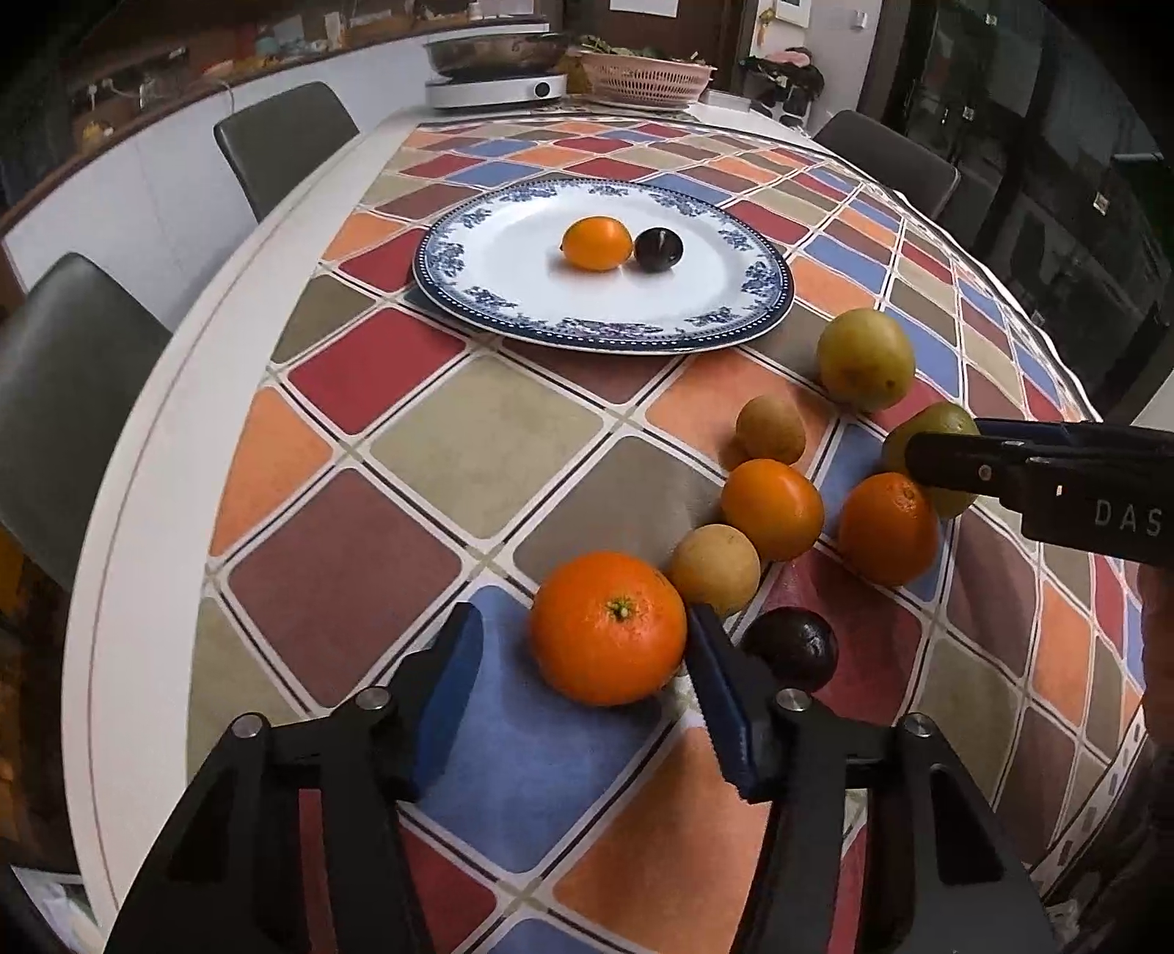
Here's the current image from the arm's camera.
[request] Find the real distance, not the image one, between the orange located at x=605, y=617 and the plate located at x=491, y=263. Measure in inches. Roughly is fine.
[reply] Roughly 8 in
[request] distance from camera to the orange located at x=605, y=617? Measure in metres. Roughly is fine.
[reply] Roughly 0.10 m
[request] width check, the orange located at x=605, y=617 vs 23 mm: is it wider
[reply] Yes
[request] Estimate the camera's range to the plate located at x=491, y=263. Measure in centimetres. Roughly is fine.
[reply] Roughly 22 cm
